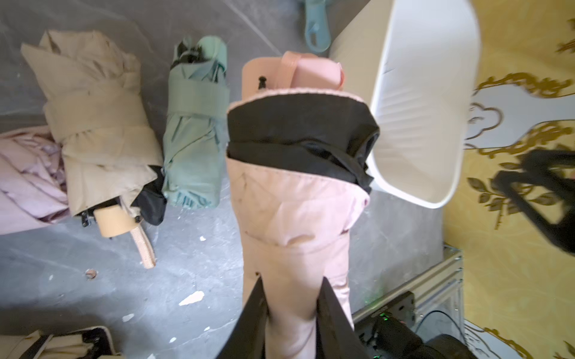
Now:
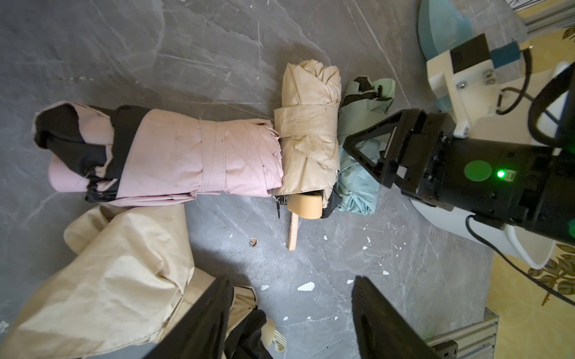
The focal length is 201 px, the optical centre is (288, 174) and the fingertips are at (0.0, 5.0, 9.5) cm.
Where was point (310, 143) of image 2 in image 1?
[78, 144]
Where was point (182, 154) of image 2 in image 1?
out of view
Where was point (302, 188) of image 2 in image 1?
[86, 202]
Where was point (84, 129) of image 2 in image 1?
out of view
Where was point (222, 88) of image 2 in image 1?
out of view
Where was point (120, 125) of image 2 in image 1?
out of view
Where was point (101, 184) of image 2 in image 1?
out of view
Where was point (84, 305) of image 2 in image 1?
out of view
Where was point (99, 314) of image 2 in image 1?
out of view
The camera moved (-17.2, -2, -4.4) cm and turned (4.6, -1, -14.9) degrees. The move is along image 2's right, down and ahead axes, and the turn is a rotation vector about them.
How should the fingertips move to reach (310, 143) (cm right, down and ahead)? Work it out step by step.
Same point in image 1: (78, 144)
Lens distortion: small
Corrected for the turn = (78, 144) rotated by (-4.6, 1, 14.9) degrees = (101, 110)
Shift in x = 101 − 310 = -209 px
Pixels from centre = 101 − 288 = -187 px
Depth = (focal length × move right − pixels from centre × move ahead) / shift = (201 × (-17.2) − (-187) × (-4.4)) / (-209) = (-3457.2 − 822.8) / (-209) = -4280 / (-209) = 20.5 cm
Right of the camera ≈ 2.2 cm
Down from the camera ≈ -2.9 cm
Offset = (right, down, depth) − fingertips = (2.2, -2.9, 20.5) − (0.0, 5.0, 9.5) = (2.2, -7.9, 11.0) cm
Between the fingers? no
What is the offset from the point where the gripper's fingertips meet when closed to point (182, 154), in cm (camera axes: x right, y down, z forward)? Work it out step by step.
Same point in image 1: out of view, so can't triangulate
Depth by eye ≈ 15.5 cm
Right of the camera = (x − centre x) × depth / focal length = (182 − 288) × 15.5 / 201 = -8.2 cm
Down from the camera = (y − centre y) × depth / focal length = (154 − 174) × 15.5 / 201 = -1.5 cm
Offset = (right, down, depth) − fingertips = (-8.2, -1.5, 15.5) − (0.0, 5.0, 9.5) = (-8.2, -6.5, 6.0) cm
Between the fingers? no
